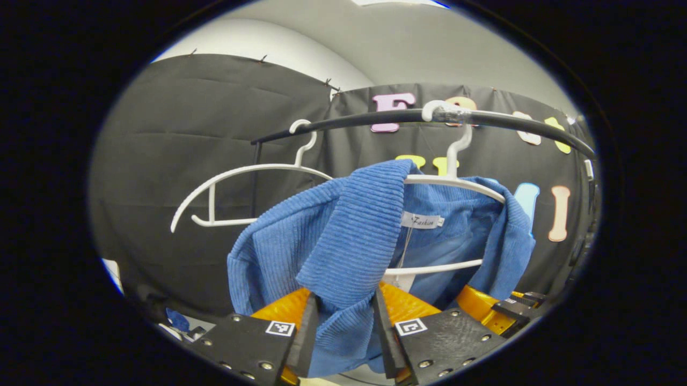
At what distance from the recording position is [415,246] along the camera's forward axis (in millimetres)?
164

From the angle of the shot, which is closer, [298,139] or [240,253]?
[240,253]

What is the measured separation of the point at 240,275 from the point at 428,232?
0.624 ft

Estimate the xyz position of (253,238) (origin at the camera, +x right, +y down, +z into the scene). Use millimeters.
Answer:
(-72, 39, 120)

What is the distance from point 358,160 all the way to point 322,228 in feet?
3.152

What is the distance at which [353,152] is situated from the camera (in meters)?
1.053

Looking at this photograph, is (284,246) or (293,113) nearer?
(284,246)

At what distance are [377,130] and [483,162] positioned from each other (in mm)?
672

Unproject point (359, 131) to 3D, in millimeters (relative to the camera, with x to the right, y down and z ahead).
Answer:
(109, -481, 1046)

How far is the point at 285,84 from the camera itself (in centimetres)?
94.6

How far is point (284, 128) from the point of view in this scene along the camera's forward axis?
38.55 inches

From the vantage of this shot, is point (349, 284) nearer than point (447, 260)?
Yes

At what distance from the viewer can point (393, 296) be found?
0.307 feet

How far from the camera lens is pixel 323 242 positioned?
0.105 metres

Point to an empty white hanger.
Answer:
(241, 171)

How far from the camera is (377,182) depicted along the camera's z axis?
0.109 metres

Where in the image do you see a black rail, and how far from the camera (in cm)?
[375, 115], 19.6 cm

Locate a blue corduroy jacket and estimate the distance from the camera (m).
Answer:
[343,230], 0.102 m

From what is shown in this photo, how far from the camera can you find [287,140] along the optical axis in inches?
39.24

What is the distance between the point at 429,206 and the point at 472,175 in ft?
2.653
